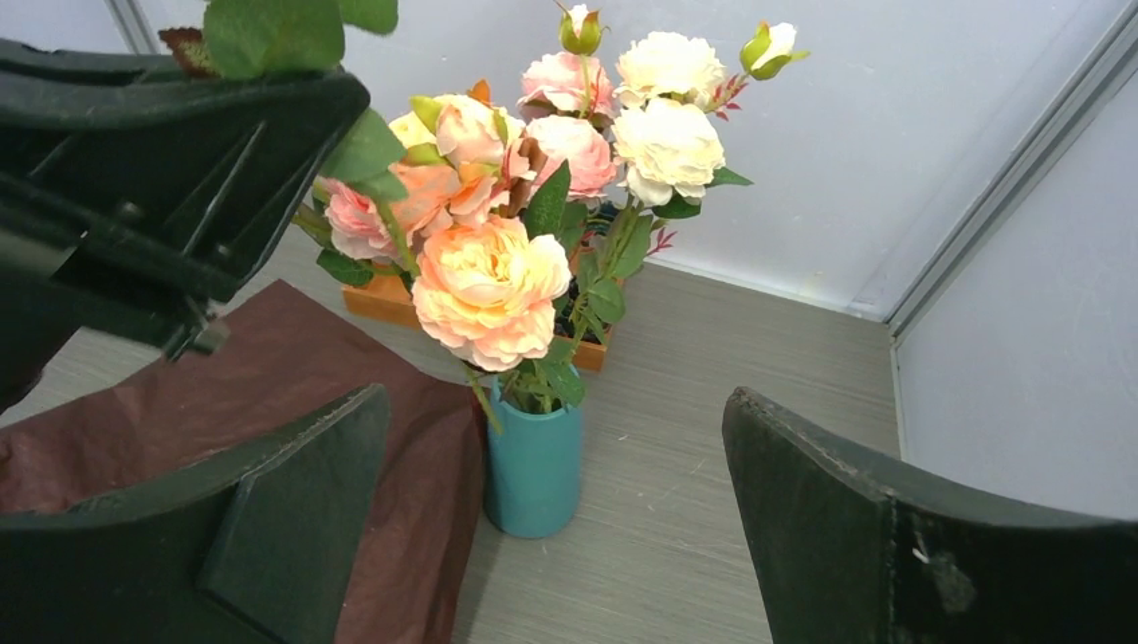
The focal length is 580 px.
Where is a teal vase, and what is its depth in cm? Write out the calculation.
Location: (534, 448)
Edges: (489, 457), (580, 461)
Size in the image = √((580 - 489)² + (461 - 457)²) = 91 px
Physical size ≈ 8.2 cm
Depth = focal length × physical size / size in the image = 580 × 8.2 / 91 = 52.3 cm
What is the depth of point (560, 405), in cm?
46.8
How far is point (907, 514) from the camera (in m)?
0.071
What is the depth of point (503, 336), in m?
0.270
